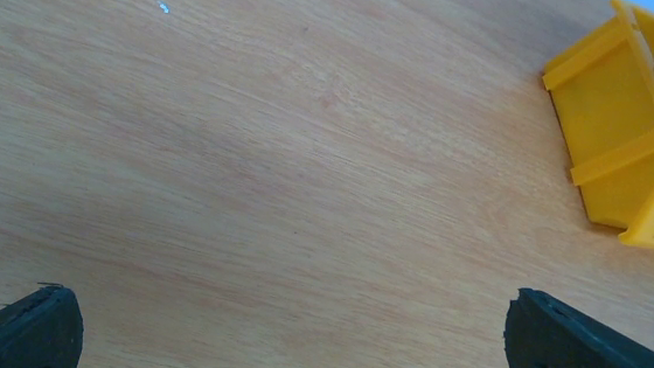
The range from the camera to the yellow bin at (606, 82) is 33.3 cm.
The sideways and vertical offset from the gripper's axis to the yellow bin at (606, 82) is 22.8 cm right and 2.6 cm down.
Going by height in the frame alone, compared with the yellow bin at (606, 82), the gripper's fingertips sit lower.
